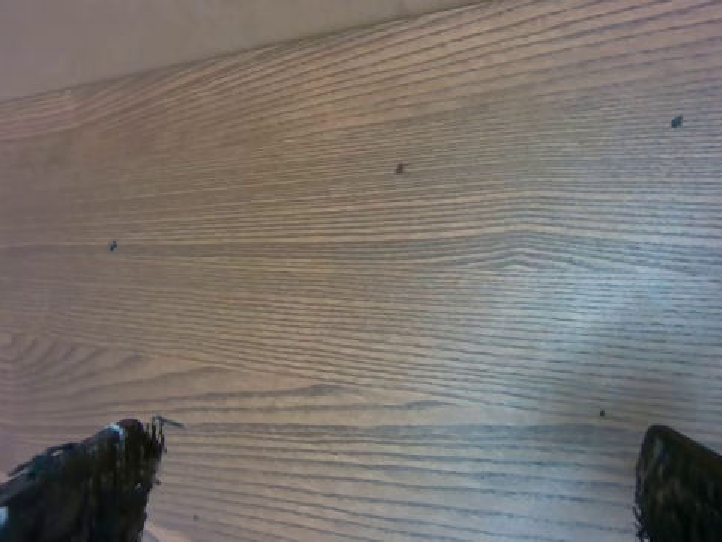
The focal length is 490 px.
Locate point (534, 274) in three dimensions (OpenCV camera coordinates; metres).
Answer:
(0.097, 0.002, 0.265)

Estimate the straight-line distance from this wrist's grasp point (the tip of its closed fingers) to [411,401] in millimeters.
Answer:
200

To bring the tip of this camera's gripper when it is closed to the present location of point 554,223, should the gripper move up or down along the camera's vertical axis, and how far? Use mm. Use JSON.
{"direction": "up", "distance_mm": 61}

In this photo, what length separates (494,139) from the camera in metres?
0.29

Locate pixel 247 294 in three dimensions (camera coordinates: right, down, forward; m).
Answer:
(-0.082, 0.017, 0.365)

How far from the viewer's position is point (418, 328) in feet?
0.96

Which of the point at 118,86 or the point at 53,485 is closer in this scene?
the point at 53,485

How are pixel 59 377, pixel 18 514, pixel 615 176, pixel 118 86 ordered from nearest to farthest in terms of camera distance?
pixel 18 514, pixel 615 176, pixel 59 377, pixel 118 86

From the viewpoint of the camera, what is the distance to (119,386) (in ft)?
1.36

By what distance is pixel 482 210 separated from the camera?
0.29m

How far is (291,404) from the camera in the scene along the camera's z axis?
1.086 feet

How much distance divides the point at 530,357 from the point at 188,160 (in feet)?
1.04

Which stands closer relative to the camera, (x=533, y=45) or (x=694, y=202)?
(x=694, y=202)

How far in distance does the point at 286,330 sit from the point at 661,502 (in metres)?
0.28

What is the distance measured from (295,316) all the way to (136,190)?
0.21 m

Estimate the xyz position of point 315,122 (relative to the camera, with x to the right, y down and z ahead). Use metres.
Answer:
(-0.033, -0.109, 0.360)

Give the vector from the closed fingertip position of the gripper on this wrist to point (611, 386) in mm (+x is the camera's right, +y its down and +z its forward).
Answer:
(119, 24, 142)

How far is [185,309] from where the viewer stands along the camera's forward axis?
39.4cm

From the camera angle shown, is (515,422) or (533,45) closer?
(515,422)

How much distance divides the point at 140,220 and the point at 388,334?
261mm

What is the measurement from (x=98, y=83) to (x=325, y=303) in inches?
14.21

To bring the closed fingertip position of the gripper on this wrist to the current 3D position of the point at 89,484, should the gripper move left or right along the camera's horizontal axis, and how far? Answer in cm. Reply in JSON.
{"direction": "left", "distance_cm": 4.9}

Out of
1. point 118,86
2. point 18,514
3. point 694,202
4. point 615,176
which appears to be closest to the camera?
point 18,514

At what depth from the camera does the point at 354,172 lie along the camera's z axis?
1.103 ft

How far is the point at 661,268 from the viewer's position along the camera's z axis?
234 mm

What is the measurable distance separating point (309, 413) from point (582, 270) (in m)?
0.19

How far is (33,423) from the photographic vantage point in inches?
18.29
